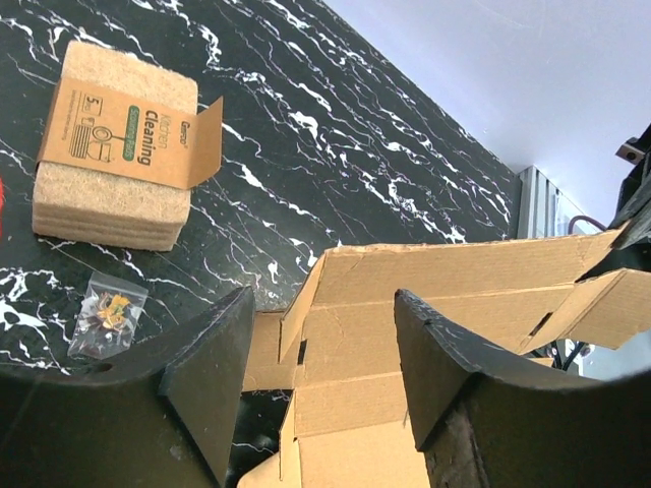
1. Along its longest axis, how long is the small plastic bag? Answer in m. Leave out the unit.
0.059
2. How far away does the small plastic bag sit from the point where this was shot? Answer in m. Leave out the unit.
0.286
